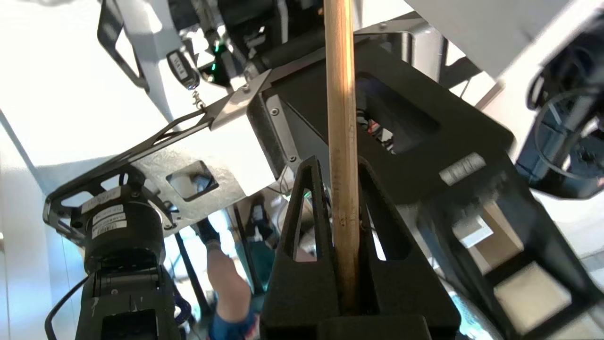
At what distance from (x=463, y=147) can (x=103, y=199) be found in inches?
15.82

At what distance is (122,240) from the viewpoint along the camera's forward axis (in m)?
0.34

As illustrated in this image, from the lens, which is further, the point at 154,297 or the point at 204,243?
the point at 204,243

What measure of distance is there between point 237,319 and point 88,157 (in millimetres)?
849

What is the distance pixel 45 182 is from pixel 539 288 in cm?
135.1

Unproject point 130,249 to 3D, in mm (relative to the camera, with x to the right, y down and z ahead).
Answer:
(-192, 85, 342)

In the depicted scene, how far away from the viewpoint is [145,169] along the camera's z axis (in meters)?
0.39

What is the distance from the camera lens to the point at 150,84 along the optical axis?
0.67 metres

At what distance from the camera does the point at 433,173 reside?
254 millimetres

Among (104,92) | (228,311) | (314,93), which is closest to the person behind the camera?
(314,93)

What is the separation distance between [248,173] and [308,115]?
14.6 cm

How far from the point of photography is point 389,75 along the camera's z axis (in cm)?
35.1

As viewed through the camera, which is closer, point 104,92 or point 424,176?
point 424,176

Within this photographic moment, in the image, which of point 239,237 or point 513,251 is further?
point 239,237

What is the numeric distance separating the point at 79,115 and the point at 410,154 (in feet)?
3.40

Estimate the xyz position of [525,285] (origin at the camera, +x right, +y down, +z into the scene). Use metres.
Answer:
(0.183, 0.091, 0.246)

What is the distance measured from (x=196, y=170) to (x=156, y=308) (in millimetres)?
175

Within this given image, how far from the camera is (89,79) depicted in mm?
867

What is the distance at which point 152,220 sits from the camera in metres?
0.39

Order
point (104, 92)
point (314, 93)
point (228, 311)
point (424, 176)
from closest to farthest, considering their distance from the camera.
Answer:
point (424, 176)
point (314, 93)
point (104, 92)
point (228, 311)

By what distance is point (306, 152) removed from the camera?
0.41m

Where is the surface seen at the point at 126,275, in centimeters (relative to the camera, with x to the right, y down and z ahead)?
(-19.1, 11.1, 33.3)

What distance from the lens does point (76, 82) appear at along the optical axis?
0.86 metres
